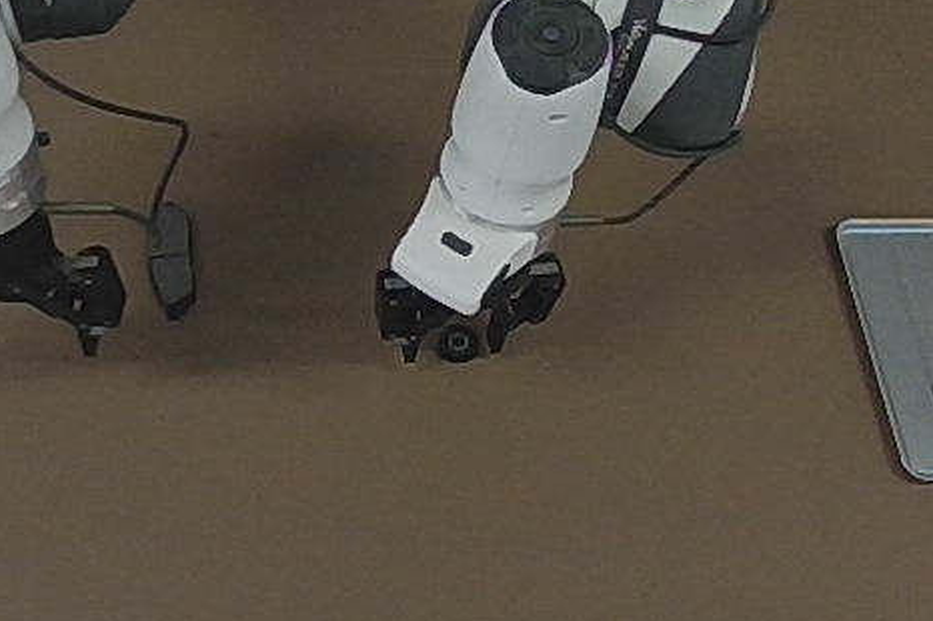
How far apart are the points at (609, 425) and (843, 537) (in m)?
0.187
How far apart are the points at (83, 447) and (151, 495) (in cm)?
6.8
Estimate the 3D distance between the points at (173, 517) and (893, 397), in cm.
56.6
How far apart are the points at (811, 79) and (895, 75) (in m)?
0.082
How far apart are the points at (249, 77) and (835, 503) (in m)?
0.632
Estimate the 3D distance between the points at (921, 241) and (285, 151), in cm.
56.2
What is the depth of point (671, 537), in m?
0.907
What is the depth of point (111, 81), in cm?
116.4
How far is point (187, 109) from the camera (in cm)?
114.3
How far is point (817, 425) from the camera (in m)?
0.963
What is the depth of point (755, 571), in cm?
89.4
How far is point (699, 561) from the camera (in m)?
0.898
